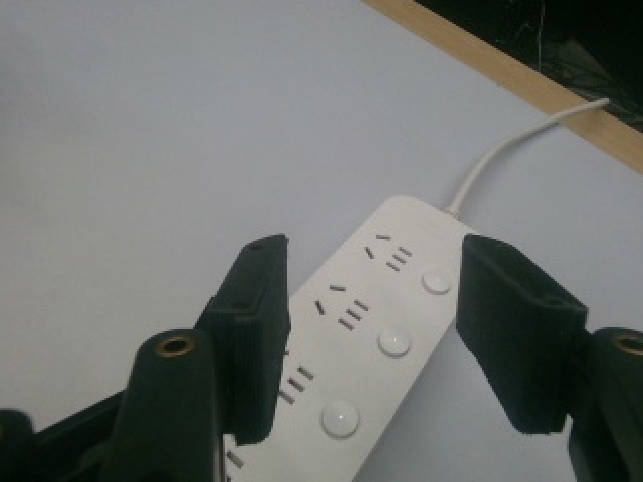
- depth at the spot at column 113, row 53: 0.372 meters
- straight-line distance the spot at column 27, row 31 to the spot at column 627, row 215: 0.509 meters
- farther item, the spot at column 284, row 175 vs the spot at column 27, row 31: the spot at column 27, row 31
- depth to the spot at column 310, row 171: 0.305 meters
- range to the spot at column 545, row 233: 0.292 meters
- the spot at column 254, row 183 distance from lens: 0.293 meters
